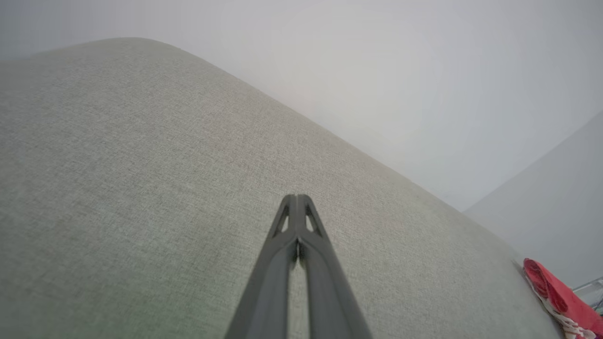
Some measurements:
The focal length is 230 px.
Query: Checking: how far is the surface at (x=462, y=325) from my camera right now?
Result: 23.6 cm
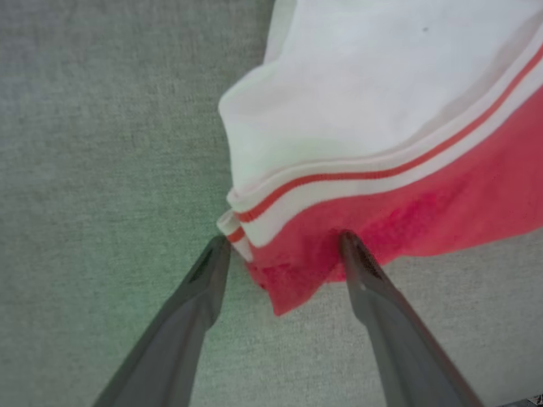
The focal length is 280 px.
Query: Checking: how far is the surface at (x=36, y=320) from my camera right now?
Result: 11.8 cm
